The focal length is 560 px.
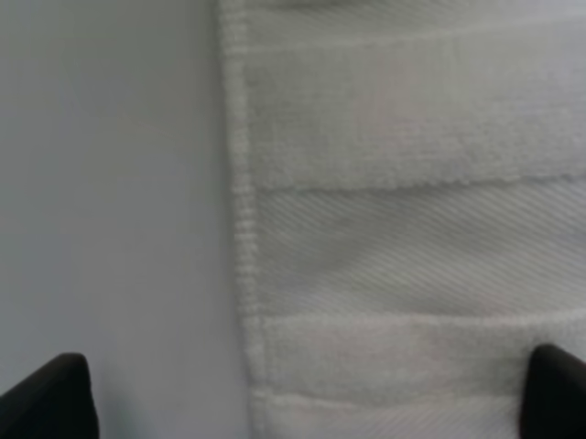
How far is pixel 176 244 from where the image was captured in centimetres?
13.0

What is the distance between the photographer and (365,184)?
0.12 metres

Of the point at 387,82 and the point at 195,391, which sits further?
the point at 195,391

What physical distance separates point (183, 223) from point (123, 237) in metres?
0.01

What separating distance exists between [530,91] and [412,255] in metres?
0.04

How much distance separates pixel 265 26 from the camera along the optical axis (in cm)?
11.5

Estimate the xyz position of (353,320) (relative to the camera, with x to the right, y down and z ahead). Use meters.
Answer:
(0.013, 0.023, 0.128)

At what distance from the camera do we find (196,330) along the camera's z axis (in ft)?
0.45

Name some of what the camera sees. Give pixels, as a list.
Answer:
- woven band (411,246)

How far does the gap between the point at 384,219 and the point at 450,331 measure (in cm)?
3.0

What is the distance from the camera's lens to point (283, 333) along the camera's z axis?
0.13 metres

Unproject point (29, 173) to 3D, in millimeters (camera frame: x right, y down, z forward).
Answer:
(-60, -11, 128)

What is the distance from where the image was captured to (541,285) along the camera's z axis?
12.3cm

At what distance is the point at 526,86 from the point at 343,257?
51 mm

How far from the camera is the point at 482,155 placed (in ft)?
0.38

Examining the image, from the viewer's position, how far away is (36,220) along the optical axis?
0.13 meters
